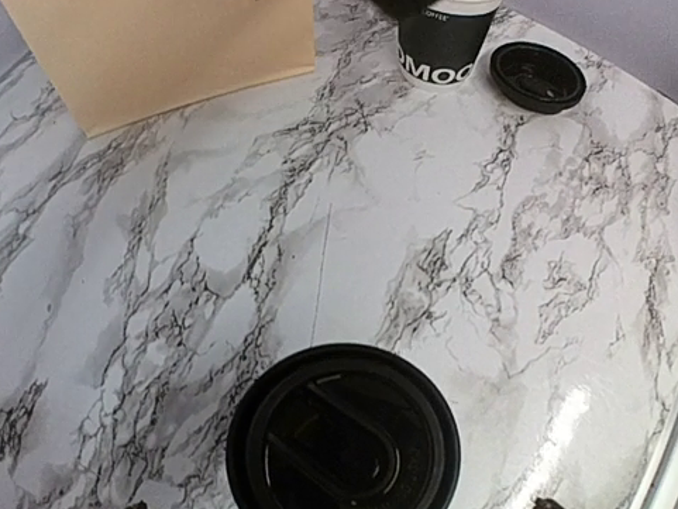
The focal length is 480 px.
Q: In this picture, how far from the camera is point (389, 425)? Roughly is fine.
A: It's roughly 6 inches from the lens.
Q: Point (427, 305) is how far from the camera? Roughly is fine.
A: Somewhere near 12 inches.
Q: Distance between point (28, 353) and point (417, 40) please
Roughly is fine.
A: I get 15 inches.
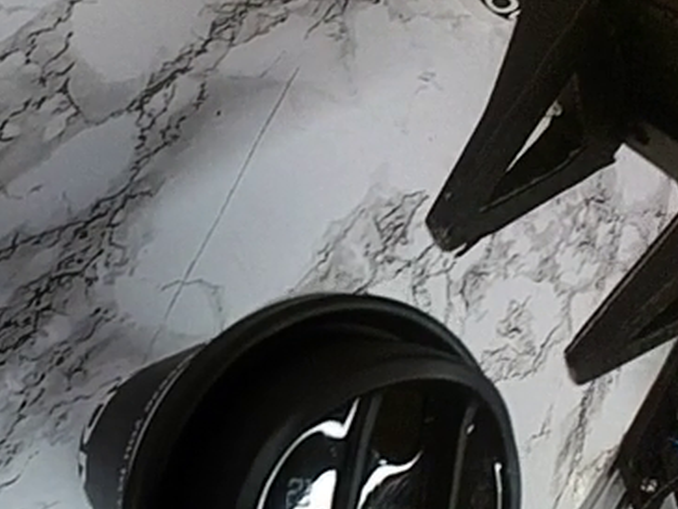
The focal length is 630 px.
Q: In this picture, how far from the camera is point (500, 411)? Roughly is fine.
A: It's roughly 5 inches from the lens.
Q: Point (30, 164) is how far from the camera? Roughly is fine.
A: Somewhere near 8 inches.
Q: Distance between point (365, 207) and point (30, 164) please
Roughly is fine.
A: I get 6 inches.
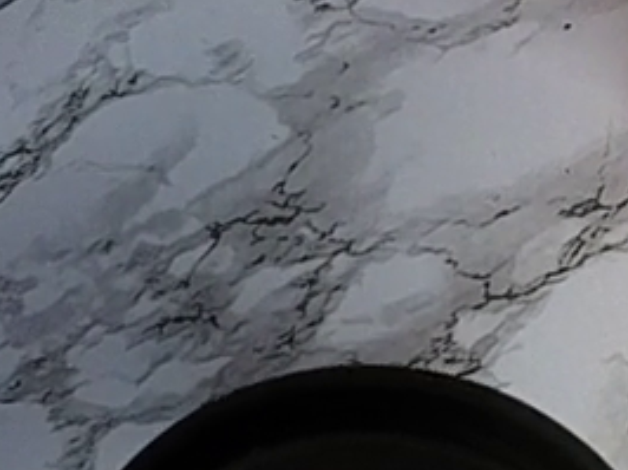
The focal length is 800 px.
Q: In this picture, how far from the camera is point (563, 277)? Roughly is fine.
A: It's roughly 9 inches from the lens.
Q: Point (584, 76) is how far from the camera? Roughly is fine.
A: Somewhere near 10 inches.
Q: Distance between point (428, 265) and point (584, 76) please
Roughly is fine.
A: I get 3 inches.
